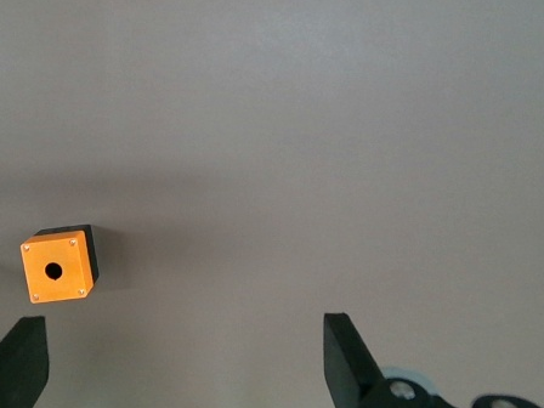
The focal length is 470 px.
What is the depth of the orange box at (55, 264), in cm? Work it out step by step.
Physical size ≈ 8.5 cm
Endpoints: (25, 269), (94, 259)
Size in the image = √((94 − 25)² + (269 − 259)²) = 70 px
Distance = focal length × physical size / size in the image = 470 × 8.5 / 70 = 57.1 cm
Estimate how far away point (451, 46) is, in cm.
59.9
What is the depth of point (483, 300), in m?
0.643
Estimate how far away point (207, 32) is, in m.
0.603
